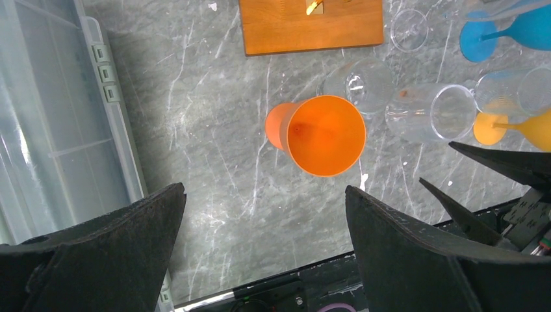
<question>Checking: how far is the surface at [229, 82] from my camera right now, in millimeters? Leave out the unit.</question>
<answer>413</answer>
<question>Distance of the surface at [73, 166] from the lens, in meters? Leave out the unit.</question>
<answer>0.227</answer>
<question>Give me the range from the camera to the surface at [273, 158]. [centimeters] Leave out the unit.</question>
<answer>44.5</answer>
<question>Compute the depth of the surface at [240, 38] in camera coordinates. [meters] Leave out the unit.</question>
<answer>0.405</answer>
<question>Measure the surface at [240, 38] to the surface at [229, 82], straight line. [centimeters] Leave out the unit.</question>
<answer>6.4</answer>
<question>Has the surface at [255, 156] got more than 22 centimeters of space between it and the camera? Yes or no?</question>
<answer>yes</answer>
